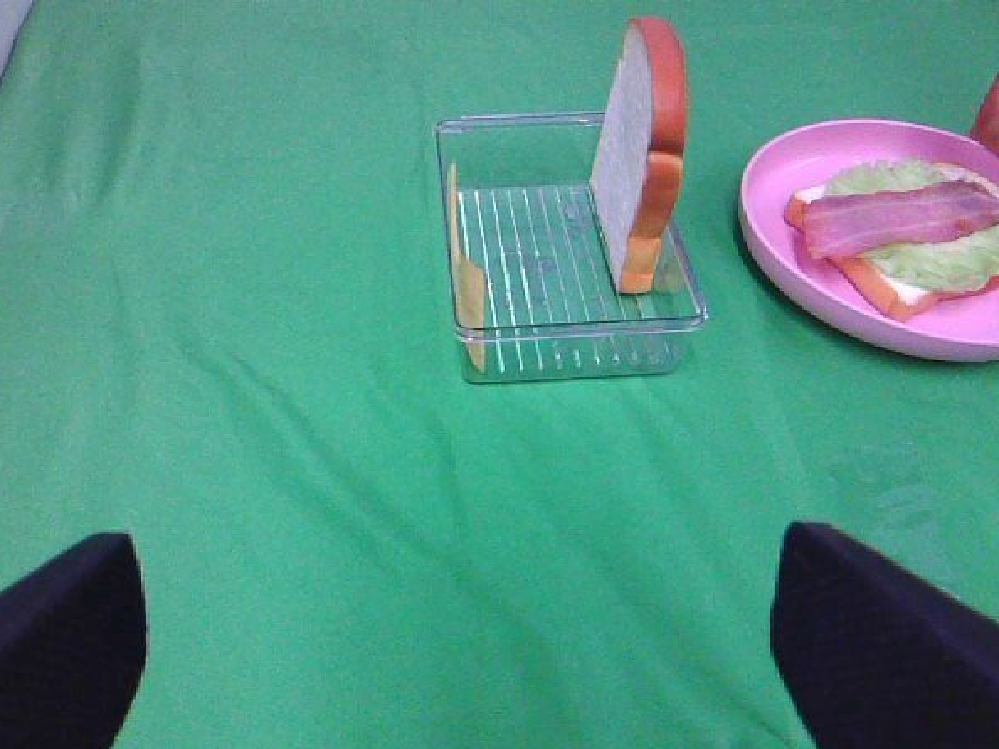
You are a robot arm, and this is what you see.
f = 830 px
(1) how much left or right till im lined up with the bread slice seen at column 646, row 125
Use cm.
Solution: 10.3 cm to the right
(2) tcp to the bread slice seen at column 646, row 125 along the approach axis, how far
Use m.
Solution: about 0.347 m
